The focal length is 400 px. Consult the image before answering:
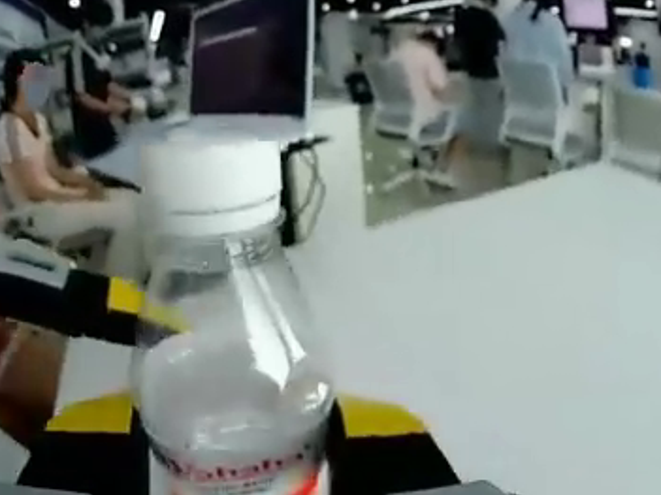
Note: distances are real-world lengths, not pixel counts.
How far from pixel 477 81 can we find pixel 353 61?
80.91 inches

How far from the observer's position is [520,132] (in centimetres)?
216.7

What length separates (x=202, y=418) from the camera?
0.087 m

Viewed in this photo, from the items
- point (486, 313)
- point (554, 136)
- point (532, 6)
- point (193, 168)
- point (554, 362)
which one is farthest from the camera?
point (532, 6)

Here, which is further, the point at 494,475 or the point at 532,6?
the point at 532,6

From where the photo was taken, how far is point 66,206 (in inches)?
52.81

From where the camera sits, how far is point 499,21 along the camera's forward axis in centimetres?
263.2

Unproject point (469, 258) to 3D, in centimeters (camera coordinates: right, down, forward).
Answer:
(18.0, 1.6, 49.3)

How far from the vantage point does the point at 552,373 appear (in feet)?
0.990

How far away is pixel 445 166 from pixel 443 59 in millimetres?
759

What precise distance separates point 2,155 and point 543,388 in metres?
1.732

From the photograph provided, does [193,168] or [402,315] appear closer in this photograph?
[193,168]

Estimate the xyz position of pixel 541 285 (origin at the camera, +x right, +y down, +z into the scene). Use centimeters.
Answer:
(25.1, 4.6, 42.3)

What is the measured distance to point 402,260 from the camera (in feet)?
1.654

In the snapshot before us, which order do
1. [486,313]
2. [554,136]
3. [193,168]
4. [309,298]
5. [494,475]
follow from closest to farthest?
[193,168] < [494,475] < [486,313] < [309,298] < [554,136]

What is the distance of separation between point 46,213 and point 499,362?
62.41 inches

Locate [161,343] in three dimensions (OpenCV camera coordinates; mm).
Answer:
(-40, 24, 89)

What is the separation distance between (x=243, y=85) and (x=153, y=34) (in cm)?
411.4

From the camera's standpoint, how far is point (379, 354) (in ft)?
1.152

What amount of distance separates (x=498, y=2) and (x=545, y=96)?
1.271 meters

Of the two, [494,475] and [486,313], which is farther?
[486,313]

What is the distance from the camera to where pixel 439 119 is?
249.4 centimetres

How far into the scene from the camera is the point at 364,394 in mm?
308
